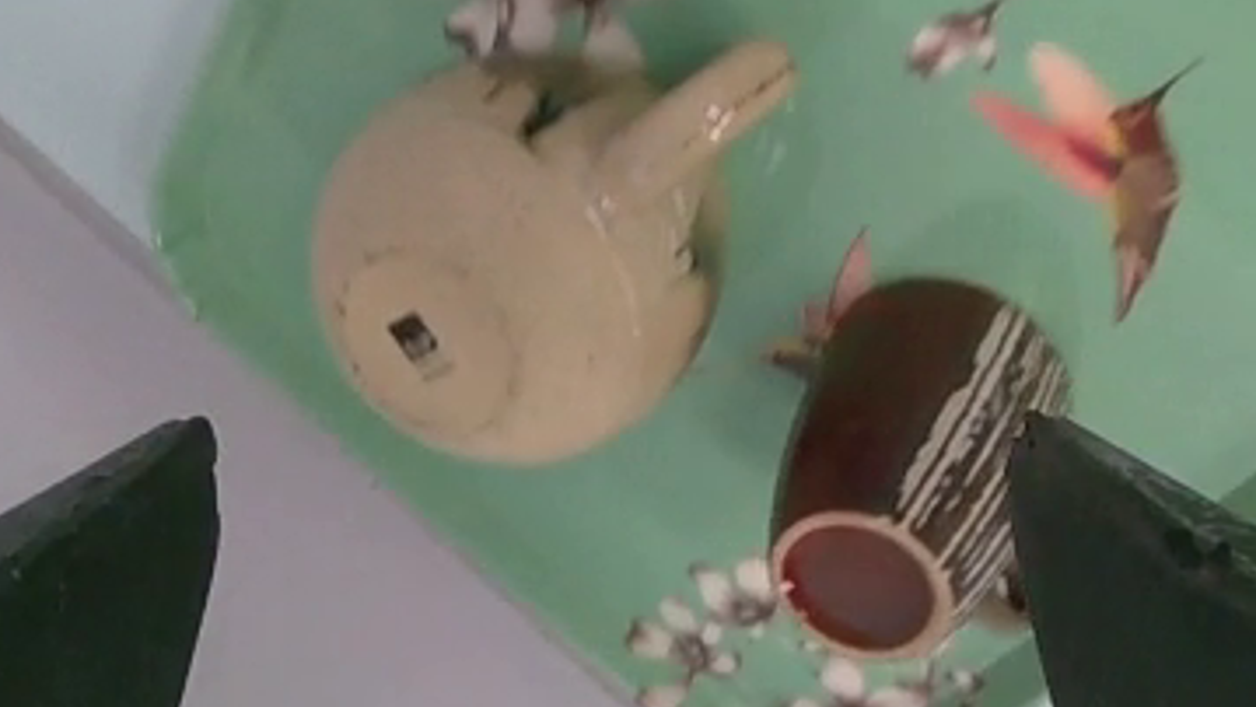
On the horizontal interval spanning the centers of the cream teapot and the brown striped cup, which end, right or left, is the cream teapot at?
Left.
If the camera pans left, will the brown striped cup drift toward the middle of the frame?
No.
If objects in the photo were listed from top to bottom, which of the cream teapot or the brown striped cup would come later?
The brown striped cup.
